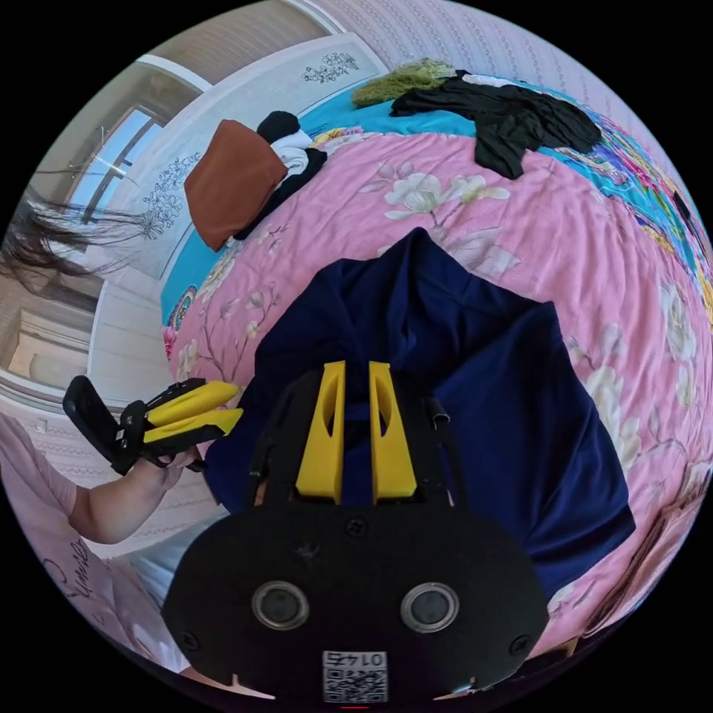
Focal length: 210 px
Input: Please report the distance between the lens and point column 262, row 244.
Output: about 31.5 cm
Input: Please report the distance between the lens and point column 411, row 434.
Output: about 7.5 cm
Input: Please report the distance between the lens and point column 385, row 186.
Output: about 21.9 cm
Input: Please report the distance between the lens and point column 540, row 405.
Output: about 11.9 cm
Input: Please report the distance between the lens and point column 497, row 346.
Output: about 14.0 cm
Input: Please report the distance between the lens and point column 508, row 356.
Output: about 13.8 cm
